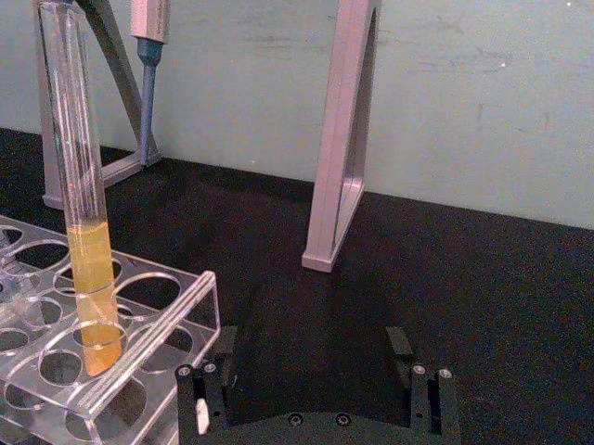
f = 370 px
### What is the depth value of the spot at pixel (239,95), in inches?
approx. 17.5 in

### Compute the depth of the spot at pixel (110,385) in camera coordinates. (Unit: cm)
approx. 12.1 cm

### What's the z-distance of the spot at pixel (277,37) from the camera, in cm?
approx. 40.2 cm

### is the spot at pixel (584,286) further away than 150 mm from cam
yes

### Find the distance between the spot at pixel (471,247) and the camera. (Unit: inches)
approx. 13.7 in

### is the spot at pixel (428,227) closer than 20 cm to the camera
no

